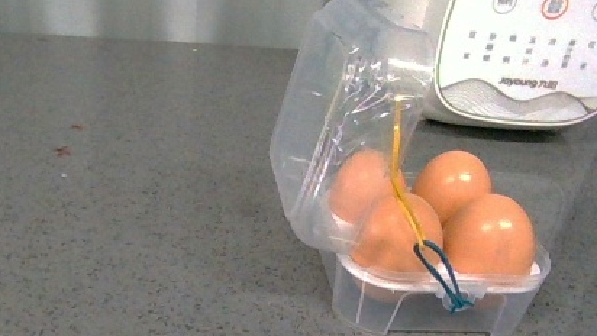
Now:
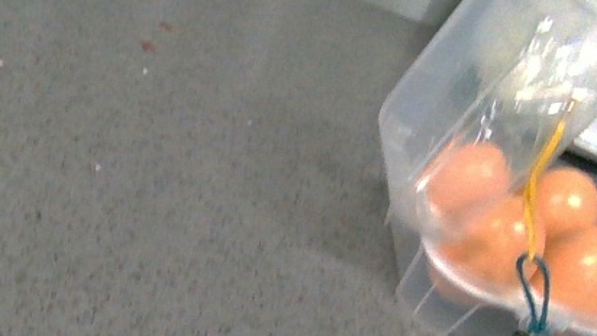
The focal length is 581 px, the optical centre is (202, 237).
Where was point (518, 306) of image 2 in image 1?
[435, 288]
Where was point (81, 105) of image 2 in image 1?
[9, 223]
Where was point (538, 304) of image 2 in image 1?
[448, 281]
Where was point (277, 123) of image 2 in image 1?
[196, 185]
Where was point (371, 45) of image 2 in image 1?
[274, 85]
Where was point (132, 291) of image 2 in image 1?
out of view
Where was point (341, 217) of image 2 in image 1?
[270, 254]
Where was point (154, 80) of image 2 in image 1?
[74, 180]
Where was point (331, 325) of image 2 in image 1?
out of view
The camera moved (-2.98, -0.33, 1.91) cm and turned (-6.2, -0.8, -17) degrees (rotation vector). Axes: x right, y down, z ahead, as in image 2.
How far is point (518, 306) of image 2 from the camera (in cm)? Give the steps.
Match in image 1: (435, 288)
Lens distortion: small
With the camera's turn undone = (435, 288) rotated by (6.2, 0.8, 17) degrees = (426, 293)
Parallax in x = 426 - 518 = -92 px
Pixels from centre = 426 - 202 = 224 px
Depth = (focal length * move right - pixels from centre * move ahead) / parallax = (581 * (-2.98) - 224 * 1.91) / (-92) = (-1731.38 - 427.84) / (-92) = -2159.22 / (-92) = 23.5 cm
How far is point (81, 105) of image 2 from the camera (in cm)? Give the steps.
Match in image 1: (9, 223)
Lens distortion: small
With the camera's turn undone = (9, 223) rotated by (6.2, 0.8, 17) degrees = (37, 105)
Parallax in x = 37 - 81 = -44 px
Pixels from centre = 37 - 202 = -165 px
Depth = (focal length * move right - pixels from centre * move ahead) / parallax = (581 * (-2.98) - (-165) * 1.91) / (-44) = (-1731.38 - (-315.15)) / (-44) = -1416.23 / (-44) = 32.2 cm
